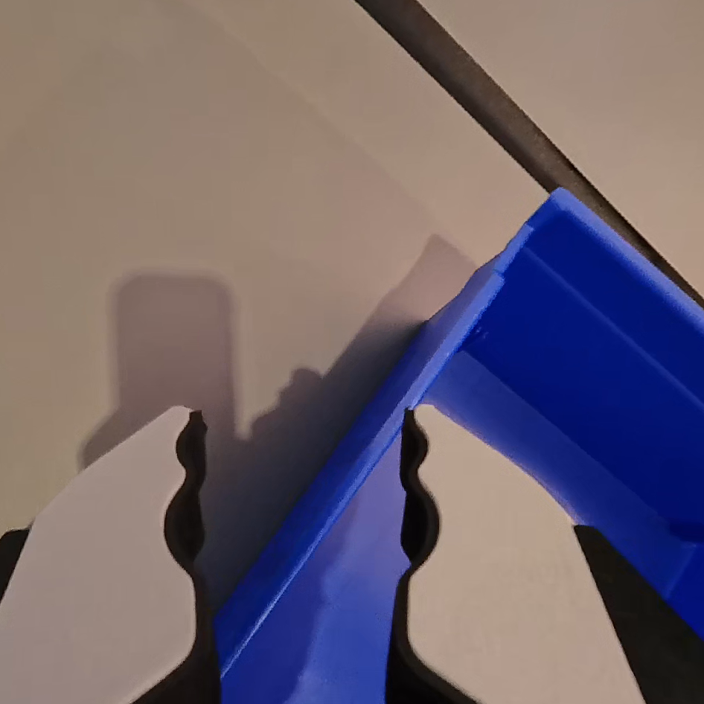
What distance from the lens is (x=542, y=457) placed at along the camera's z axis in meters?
0.296

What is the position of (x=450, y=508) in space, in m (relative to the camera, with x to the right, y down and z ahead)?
(0.016, 0.026, 0.096)

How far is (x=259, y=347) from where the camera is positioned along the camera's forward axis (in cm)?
26.7

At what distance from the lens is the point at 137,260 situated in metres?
0.258

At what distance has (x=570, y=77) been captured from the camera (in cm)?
34.2

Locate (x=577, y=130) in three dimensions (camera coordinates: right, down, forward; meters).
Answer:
(0.113, -0.108, 0.338)

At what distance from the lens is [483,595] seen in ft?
0.259

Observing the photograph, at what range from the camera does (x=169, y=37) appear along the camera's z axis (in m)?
0.281

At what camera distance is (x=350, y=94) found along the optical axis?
0.993 ft

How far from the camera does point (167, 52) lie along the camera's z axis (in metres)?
0.280

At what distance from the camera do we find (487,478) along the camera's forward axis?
0.105 metres

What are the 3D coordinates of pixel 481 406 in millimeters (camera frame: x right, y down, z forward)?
(60, 29, 291)
